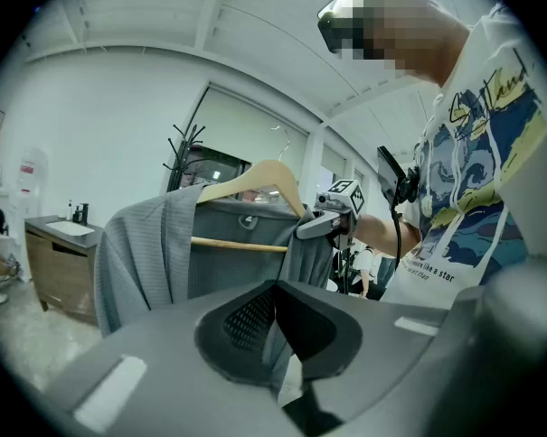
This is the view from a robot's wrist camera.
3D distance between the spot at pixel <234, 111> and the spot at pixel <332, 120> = 1.28 metres
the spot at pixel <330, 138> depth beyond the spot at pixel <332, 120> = 0.32 metres
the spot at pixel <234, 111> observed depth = 1.30 metres
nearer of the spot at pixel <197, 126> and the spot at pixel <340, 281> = The spot at pixel <197, 126>
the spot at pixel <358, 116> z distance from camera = 1.47 metres
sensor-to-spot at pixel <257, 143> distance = 1.48 metres
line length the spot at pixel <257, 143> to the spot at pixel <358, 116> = 1.52 metres
